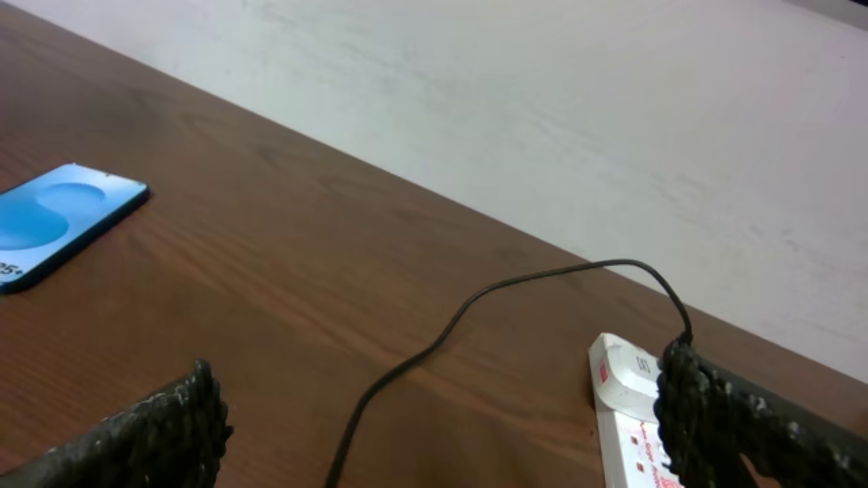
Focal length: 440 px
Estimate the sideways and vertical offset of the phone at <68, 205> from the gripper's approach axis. Aligning the claw with the phone at <68, 205> in gripper coordinates takes 28.6 centimeters left and 4.5 centimeters down.
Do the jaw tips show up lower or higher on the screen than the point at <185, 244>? The jaw tips are lower in the 2D image.
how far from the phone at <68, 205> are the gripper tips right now The straight-line distance between the gripper tips and the phone at <68, 205> is 38.2 centimeters.
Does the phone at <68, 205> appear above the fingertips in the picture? Yes.
